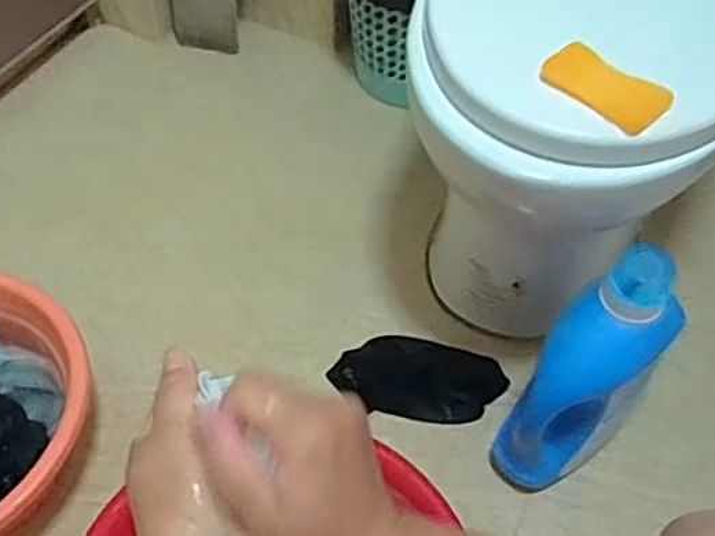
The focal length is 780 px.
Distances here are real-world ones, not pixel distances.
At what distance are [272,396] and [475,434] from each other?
60.5cm

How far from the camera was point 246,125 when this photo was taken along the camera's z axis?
125.4 cm

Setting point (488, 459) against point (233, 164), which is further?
point (233, 164)

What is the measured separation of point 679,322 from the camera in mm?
747

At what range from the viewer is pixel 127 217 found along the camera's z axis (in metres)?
1.105

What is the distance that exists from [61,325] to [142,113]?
1.583ft

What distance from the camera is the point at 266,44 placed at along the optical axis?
1.323 metres

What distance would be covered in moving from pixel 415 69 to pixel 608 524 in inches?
21.08

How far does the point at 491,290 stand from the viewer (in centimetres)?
95.2

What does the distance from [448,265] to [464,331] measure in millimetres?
86

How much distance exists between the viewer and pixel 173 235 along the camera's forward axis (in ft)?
3.608

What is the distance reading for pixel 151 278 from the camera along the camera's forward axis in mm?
1046

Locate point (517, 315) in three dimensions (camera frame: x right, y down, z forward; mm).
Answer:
(196, 58, 955)

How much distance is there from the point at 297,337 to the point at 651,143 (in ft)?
1.774

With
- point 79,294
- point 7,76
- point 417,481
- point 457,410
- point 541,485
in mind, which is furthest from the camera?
point 7,76

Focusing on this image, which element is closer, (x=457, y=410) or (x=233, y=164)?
(x=457, y=410)

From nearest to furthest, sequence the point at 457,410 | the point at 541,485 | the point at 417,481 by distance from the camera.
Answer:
the point at 417,481 < the point at 541,485 < the point at 457,410

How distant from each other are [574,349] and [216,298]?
0.482 m

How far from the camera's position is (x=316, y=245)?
1065 millimetres

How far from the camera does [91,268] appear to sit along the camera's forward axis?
104.7 centimetres

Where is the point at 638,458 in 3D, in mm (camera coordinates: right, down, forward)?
(321, 217, 889)

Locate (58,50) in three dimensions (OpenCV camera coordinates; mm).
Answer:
(-490, -357, 1274)

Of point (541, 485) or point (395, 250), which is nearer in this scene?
point (541, 485)
